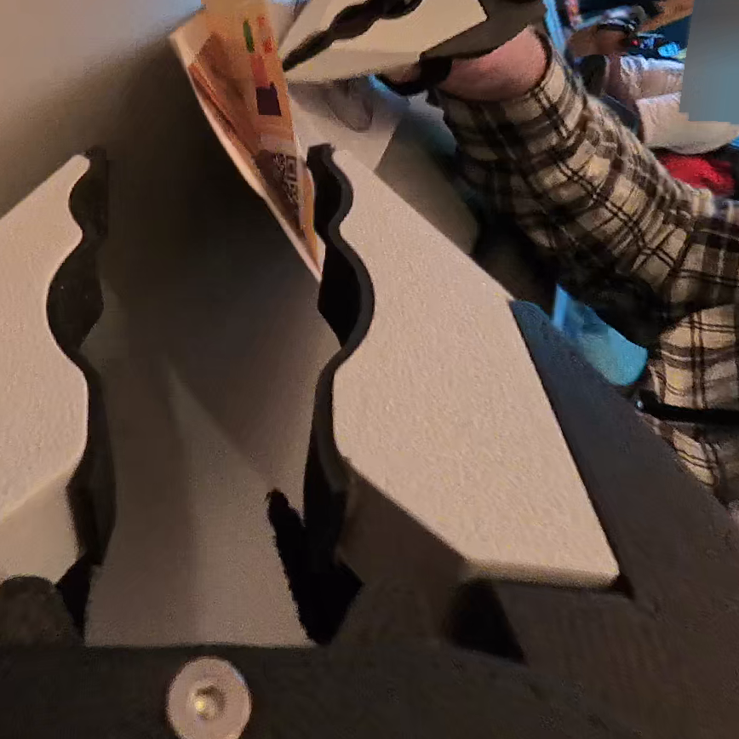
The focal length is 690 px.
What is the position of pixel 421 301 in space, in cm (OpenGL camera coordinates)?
(0.6, 1.0, -9.6)

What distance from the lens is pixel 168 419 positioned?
20.7 centimetres

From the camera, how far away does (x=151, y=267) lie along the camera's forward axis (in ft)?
0.69

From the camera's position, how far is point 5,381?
7.5cm

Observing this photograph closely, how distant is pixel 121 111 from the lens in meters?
0.21

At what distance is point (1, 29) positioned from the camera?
0.17 meters

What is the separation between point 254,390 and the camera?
25.1 cm

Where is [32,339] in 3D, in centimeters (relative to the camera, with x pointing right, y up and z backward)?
(-4.2, 0.4, -8.0)

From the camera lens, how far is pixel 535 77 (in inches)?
16.54

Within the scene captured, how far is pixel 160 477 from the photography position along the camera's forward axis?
0.20 m

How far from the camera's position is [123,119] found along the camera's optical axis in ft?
0.68
